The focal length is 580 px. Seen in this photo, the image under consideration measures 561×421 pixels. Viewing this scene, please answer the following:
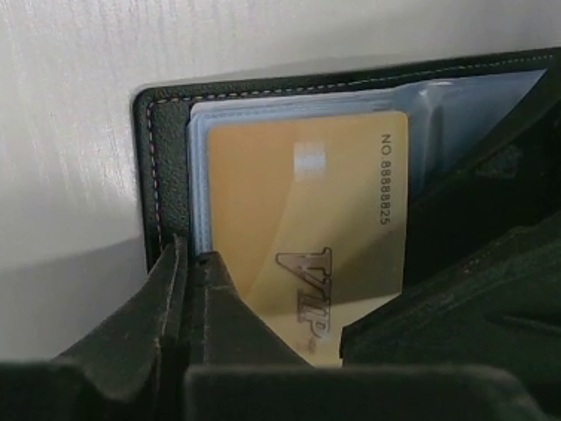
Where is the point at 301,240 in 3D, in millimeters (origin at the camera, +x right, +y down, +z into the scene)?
(5, 8, 153)

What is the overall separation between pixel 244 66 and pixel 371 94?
35mm

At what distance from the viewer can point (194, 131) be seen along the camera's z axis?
0.139 m

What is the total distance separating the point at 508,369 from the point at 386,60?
8.8cm

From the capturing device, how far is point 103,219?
138mm

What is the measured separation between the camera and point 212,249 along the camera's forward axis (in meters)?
0.143

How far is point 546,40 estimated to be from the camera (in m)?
0.205

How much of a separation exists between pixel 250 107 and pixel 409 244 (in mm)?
60

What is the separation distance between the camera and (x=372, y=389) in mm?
34

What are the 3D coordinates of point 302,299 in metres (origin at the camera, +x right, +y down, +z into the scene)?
(0.006, 0.024, 0.157)

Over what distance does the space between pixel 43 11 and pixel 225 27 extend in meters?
0.043

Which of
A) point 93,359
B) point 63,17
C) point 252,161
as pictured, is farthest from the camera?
point 252,161

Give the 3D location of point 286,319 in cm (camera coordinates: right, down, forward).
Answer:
(0.1, 2.9, 15.7)

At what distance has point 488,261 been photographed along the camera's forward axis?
12.8cm

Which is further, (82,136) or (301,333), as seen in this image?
(301,333)

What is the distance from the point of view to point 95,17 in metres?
0.124

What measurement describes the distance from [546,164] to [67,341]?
13.1 centimetres

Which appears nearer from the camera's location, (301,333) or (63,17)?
(63,17)

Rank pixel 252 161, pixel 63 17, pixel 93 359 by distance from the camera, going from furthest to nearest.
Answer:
pixel 252 161 > pixel 63 17 > pixel 93 359

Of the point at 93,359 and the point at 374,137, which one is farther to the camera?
the point at 374,137

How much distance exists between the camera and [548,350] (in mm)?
132

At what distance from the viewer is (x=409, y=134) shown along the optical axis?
161 millimetres
